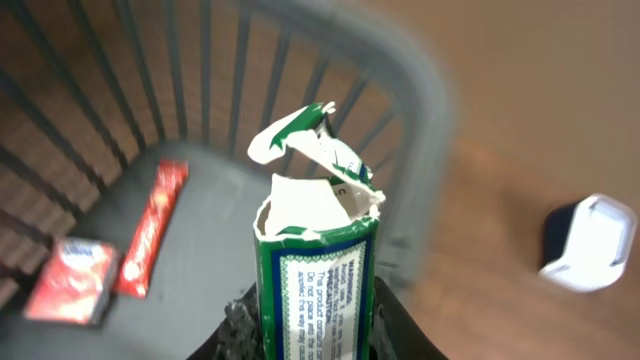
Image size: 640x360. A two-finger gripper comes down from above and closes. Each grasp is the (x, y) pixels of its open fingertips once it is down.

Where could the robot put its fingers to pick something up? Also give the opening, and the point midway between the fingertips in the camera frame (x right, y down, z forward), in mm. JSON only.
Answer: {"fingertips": [[37, 278], [123, 285]], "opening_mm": 75, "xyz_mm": [-235, 99, 315]}

